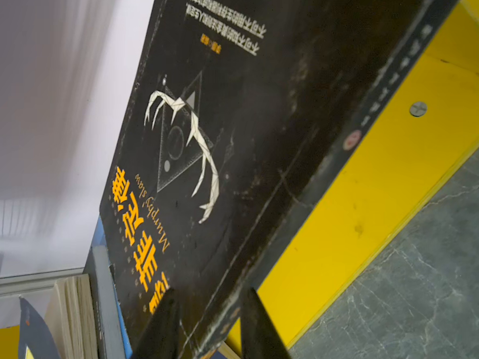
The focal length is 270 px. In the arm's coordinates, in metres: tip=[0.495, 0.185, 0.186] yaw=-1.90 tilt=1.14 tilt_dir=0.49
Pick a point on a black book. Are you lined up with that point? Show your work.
Black book: pixel (258, 103)
Going straight down, the gripper lands at: (226, 298)
Error right in the picture ≈ 0.020 m
Error up in the picture ≈ 0.064 m
Picture right, in the arm's axes = (cos(yaw), sin(yaw)) = (cos(-1.90), sin(-1.90)) = (-0.323, -0.946)
Picture up, in the arm's axes = (-sin(yaw), cos(yaw)) = (0.946, -0.323)
Move = error right × picture right + error up × picture up = 0.020 × (-0.323, -0.946) + 0.064 × (0.946, -0.323) = (0.054, -0.040) m
Target = tip + move = (0.495, 0.185) + (0.054, -0.040) = (0.549, 0.145) m
Length of the move = √(0.054² + (-0.040)²) = 0.067 m
Lined up (within 0.02 m)? 0.067 ≥ 0.02, so no
